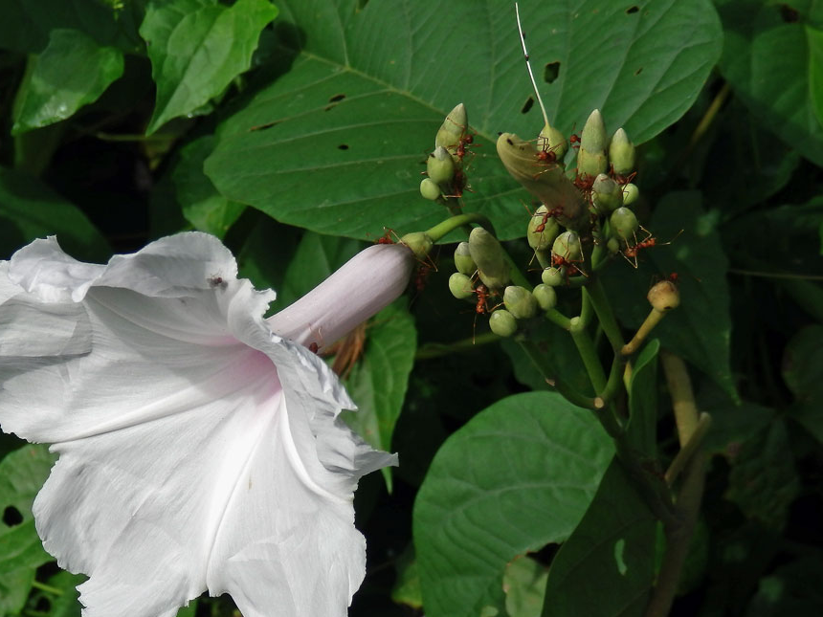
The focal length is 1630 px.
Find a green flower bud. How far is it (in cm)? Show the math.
Pixel: (543, 179)
Edge pixels: (500, 137), (587, 224)
Size in the image = √((587 − 500)² + (224 − 137)²) = 123 px
True size ≈ 2.1 cm
Distance = focal length × true size / size in the image = 1630 × 2.1 / 123 = 27.8 cm
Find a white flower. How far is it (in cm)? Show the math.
Pixel: (180, 429)
Edge pixels: (1, 260), (348, 598)
Size in the image = √((348 − 1)² + (598 − 260)²) = 484 px
True size ≈ 9.2 cm
Distance = focal length × true size / size in the image = 1630 × 9.2 / 484 = 31.0 cm
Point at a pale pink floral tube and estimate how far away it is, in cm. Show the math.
Pixel: (346, 297)
Edge pixels: (281, 337), (413, 253)
Size in the image = √((413 − 281)² + (337 − 253)²) = 156 px
True size ≈ 2.8 cm
Distance = focal length × true size / size in the image = 1630 × 2.8 / 156 = 29.3 cm
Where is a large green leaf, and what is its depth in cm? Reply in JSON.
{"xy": [494, 527], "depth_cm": 34.8}
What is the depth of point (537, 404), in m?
0.348
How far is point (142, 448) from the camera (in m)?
0.319
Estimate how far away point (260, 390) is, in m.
0.322
